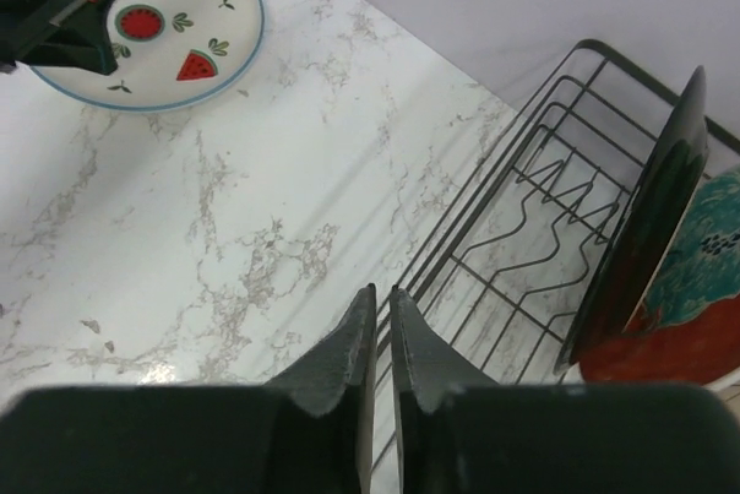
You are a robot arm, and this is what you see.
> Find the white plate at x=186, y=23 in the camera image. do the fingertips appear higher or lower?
lower
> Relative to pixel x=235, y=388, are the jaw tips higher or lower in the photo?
higher
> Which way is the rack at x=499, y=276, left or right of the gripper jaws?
right
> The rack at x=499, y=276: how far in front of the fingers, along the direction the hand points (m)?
0.165 m
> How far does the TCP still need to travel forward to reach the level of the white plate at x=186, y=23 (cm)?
35.0 cm
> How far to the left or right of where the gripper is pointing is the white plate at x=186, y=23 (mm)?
182 mm left
